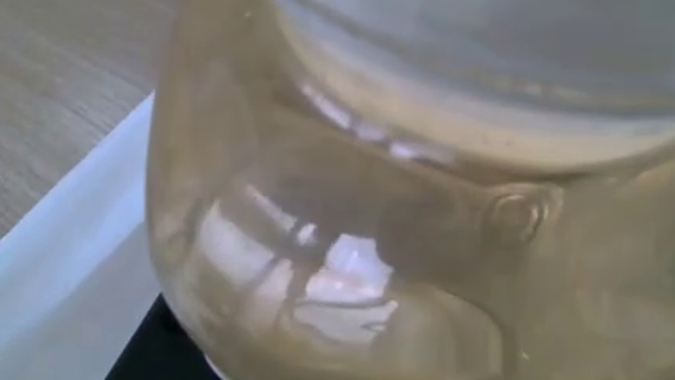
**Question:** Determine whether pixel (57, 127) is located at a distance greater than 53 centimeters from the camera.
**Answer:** no

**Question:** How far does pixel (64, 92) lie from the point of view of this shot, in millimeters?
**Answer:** 342 millimeters

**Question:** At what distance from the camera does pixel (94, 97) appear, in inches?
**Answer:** 13.2 inches

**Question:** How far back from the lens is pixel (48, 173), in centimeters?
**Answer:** 30.9 centimeters

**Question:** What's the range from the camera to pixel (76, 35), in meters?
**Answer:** 0.368 meters

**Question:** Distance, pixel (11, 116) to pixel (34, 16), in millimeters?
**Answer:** 94 millimeters

